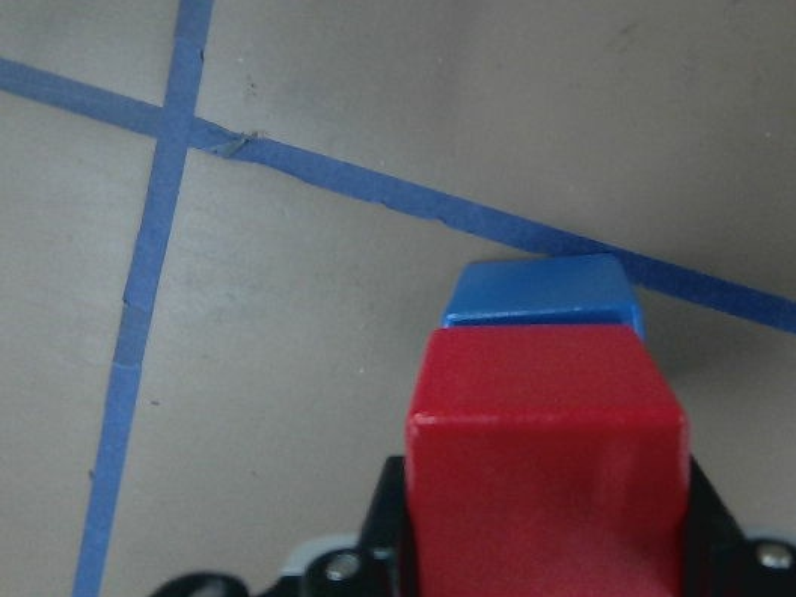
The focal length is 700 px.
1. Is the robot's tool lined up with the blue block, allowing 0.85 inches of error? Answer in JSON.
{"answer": false}
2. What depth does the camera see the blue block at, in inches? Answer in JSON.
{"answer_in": 7.2}
